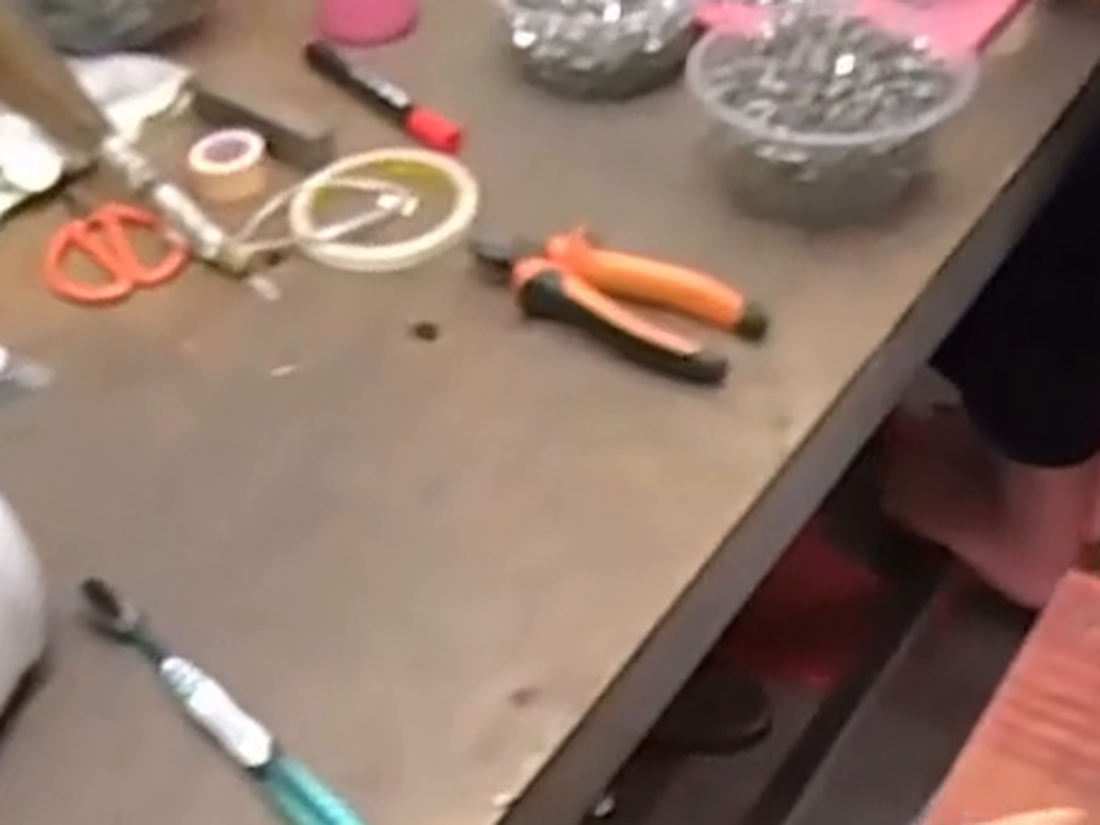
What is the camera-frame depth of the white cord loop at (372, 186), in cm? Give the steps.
Edges: (287, 209), (479, 209)
Real size across the line of sight ≈ 10.1 cm
Apparent size = 479 - 287 = 192 px
Focal length ≈ 1470 px
Depth = focal length · real size / apparent size = 1470 · 10.1 / 192 = 77.3 cm
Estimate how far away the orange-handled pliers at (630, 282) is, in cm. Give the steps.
Edges: (504, 239), (761, 340)
Real size across the line of sight ≈ 13.1 cm
Apparent size = √((761 - 504)² + (340 - 239)²) = 276 px
Depth = focal length · real size / apparent size = 1470 · 13.1 / 276 = 69.8 cm
